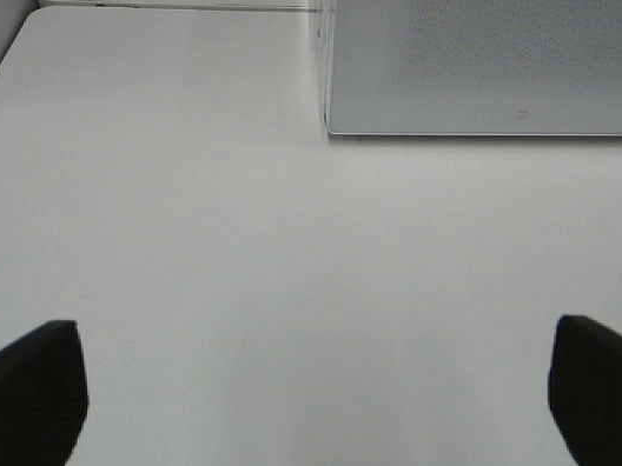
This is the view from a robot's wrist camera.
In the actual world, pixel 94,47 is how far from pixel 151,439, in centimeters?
42.4

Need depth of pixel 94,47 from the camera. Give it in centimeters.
60.3

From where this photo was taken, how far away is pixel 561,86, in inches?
18.0

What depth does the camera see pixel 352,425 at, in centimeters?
35.3

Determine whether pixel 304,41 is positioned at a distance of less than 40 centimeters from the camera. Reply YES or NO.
NO

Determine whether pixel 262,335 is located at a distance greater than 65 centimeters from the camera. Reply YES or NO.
NO

